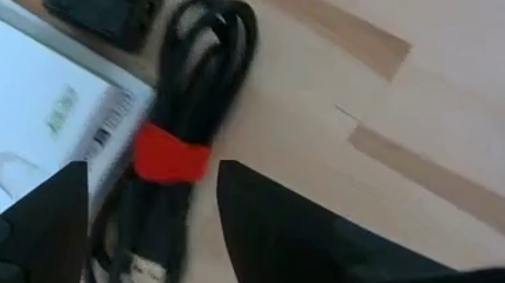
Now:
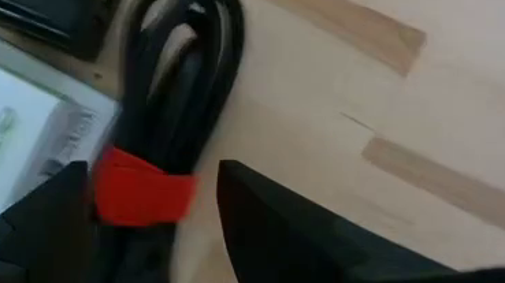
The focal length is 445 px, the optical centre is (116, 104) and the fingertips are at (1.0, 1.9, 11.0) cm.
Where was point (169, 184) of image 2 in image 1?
[189, 153]
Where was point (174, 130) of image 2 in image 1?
[196, 112]
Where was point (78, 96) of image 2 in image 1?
[123, 81]
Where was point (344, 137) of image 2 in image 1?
[333, 125]
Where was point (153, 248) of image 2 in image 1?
[174, 202]
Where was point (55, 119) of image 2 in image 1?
[105, 99]
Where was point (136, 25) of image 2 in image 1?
[171, 30]
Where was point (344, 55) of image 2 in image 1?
[339, 58]
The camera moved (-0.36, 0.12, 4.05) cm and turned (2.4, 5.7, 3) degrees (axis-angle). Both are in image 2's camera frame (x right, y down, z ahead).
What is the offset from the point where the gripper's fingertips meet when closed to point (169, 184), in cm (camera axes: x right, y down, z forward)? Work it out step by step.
Same point in image 1: (189, 153)
Lens distortion: small
Corrected for the turn = (189, 153) rotated by (-2.4, -5.7, -3) degrees = (147, 169)
Parallax in x = 147 − 169 = -22 px
Pixels from centre = 147 − 116 = 31 px
Depth = (focal length × move right − pixels from centre × move ahead) ÷ parallax = (445 × (-0.36) − 31 × 4.05) ÷ (-22) = (-160.2 − 125.55) ÷ (-22) = -285.75 ÷ (-22) = 13.0 cm
Right of the camera = (x − centre x) × depth ÷ focal length = (169 − 116) × 13.0 ÷ 445 = 1.5 cm
Down from the camera = (y − centre y) × depth ÷ focal length = (184 − 104) × 13.0 ÷ 445 = 2.3 cm
From the fingertips = (right, down, depth) − fingertips = (1.5, 2.3, 13.0) − (1.0, 1.9, 11.0) = (0.5, 0.4, 2.0) cm
Would the fingertips close on that exact spot? no
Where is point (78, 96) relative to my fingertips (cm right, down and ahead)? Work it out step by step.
Same point in image 1: (123, 81)
Lens distortion: small
Corrected for the turn = (123, 81) rotated by (-2.4, -5.7, -3) degrees = (78, 100)
Parallax in y = 100 − 96 = 4 px, too small to triangulate
Depth ≈ 14.1 cm
Right of the camera = (x − centre x) × depth ÷ focal length = (78 − 116) × 14.1 ÷ 445 = -1.2 cm
Down from the camera = (y − centre y) × depth ÷ focal length = (96 − 104) × 14.1 ÷ 445 = -0.3 cm
From the fingertips = (right, down, depth) − fingertips = (-1.2, -0.3, 14.1) − (1.0, 1.9, 11.0) = (-2.2, -2.2, 3.1) cm
Would the fingertips close on that exact spot? no
